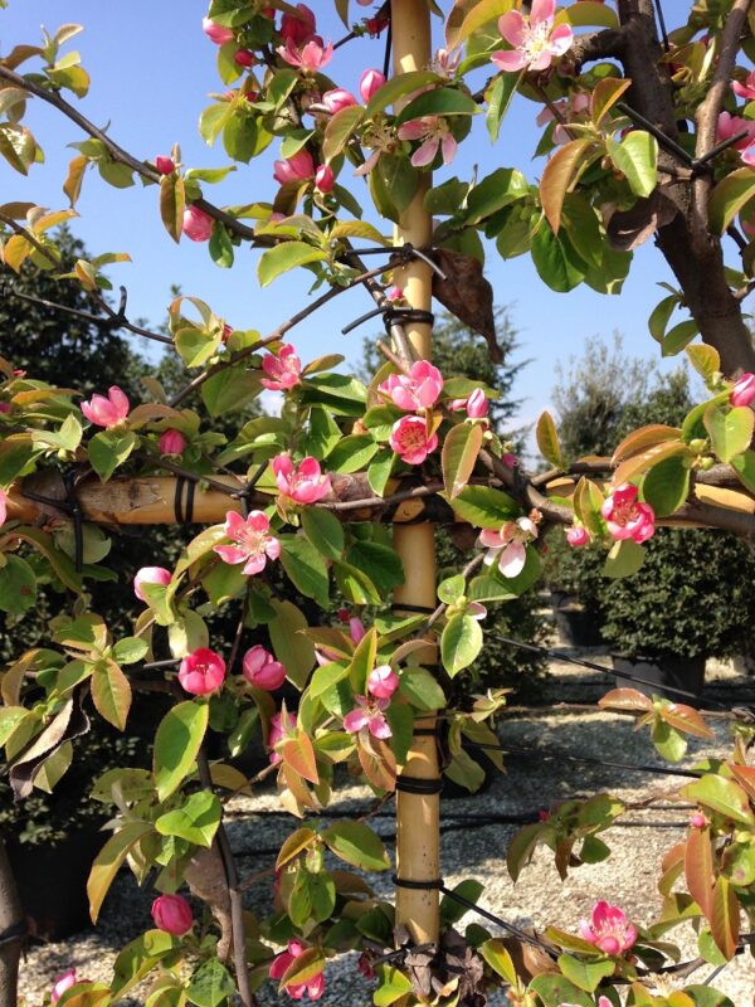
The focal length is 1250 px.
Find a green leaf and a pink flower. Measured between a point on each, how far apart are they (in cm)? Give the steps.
Green leaf: pixel (112, 862), depth ≈ 80.2 cm
Pink flower: pixel (248, 541), depth ≈ 79.2 cm
Gap in the image plane ≈ 22.4 cm
Depth gap = 80.2 − 79.2 = 1.0 cm
Distance = √(gap in the image plane² + depth gap²) = √(22.4² + 1.0²) = 22.4 cm
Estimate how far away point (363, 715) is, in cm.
78.9
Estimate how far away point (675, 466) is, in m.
0.75
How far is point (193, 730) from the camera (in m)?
0.79
